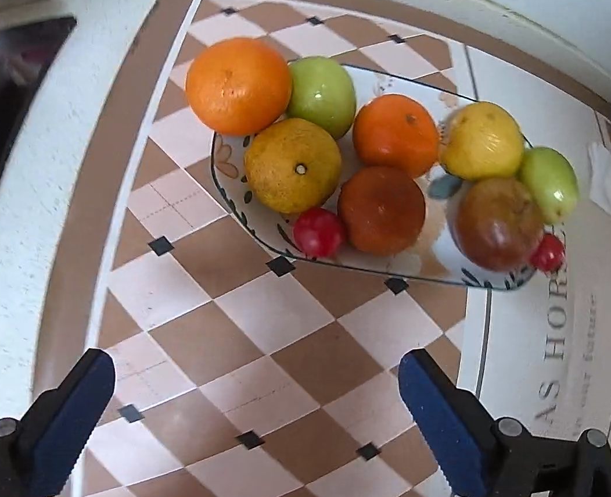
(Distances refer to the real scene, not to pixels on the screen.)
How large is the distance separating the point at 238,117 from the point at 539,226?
21.0cm

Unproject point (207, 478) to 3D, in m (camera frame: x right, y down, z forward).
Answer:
(-0.062, 0.159, 0.203)

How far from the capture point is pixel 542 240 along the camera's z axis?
8.61 inches

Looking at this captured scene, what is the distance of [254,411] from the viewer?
0.22 metres

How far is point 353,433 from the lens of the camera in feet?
0.73

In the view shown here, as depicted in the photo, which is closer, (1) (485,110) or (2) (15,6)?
(1) (485,110)

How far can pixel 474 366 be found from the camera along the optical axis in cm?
24.5

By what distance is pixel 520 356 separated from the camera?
0.827 ft

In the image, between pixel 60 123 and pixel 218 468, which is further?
pixel 60 123

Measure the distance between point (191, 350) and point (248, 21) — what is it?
296mm

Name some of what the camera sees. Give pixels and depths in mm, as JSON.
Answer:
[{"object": "patterned rectangular plate", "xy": [437, 268], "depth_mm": 236}, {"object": "bruised red apple", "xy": [497, 225], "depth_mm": 204}, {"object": "yellow lemon", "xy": [481, 139], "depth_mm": 222}]

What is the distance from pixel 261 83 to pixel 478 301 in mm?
221

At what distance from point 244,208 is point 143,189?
0.09 meters

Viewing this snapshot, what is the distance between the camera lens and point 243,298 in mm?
234

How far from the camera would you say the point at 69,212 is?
0.749 ft

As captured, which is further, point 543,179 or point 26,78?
point 26,78

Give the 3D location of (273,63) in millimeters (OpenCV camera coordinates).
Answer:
(-16, -110, 190)

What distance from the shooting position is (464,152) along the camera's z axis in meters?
0.23
